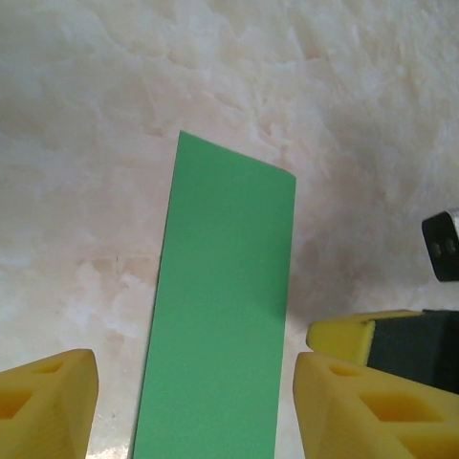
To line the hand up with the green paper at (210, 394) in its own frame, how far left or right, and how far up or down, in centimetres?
0.9 right and 10.9 down
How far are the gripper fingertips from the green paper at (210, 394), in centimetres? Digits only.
13.9
